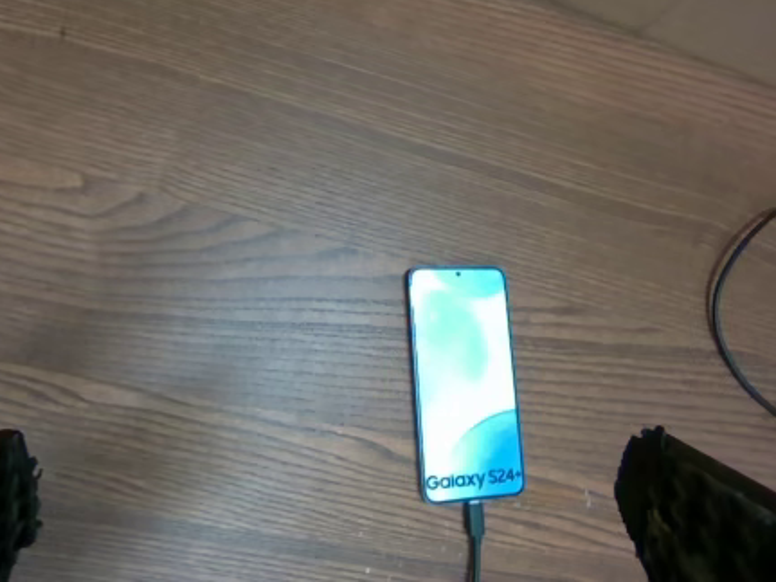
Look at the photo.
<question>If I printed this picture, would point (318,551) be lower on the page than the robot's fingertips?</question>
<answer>Yes.</answer>
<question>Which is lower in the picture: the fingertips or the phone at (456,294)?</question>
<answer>The fingertips.</answer>
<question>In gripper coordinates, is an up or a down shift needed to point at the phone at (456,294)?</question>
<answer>Down.</answer>
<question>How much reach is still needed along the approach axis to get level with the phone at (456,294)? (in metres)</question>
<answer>0.29 m.</answer>
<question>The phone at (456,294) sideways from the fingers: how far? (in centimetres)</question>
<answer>10 cm right.</answer>
